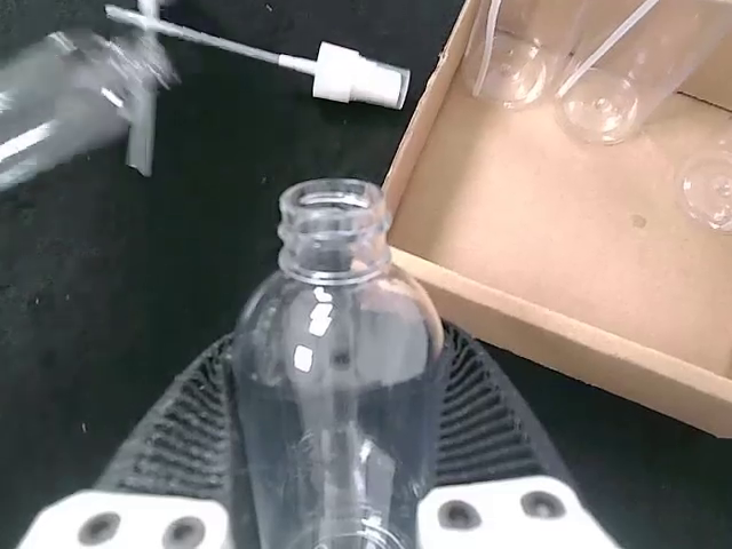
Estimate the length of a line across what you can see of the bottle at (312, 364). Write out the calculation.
Real size ≈ 4.3 cm
Edge pixels: (232, 364), (438, 364)
Size in the image = 438 - 232 = 206 px
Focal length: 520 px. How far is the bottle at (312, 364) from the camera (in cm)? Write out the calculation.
Depth = focal length × real size / size in the image = 520 × 4.3 / 206 = 10.9 cm
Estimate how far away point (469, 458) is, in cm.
9.1
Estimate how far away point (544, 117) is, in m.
0.237
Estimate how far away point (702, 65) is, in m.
0.218
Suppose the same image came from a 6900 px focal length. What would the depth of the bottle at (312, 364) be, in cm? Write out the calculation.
Depth = focal length × real size / size in the image = 6900 × 4.3 / 206 = 144.0 cm
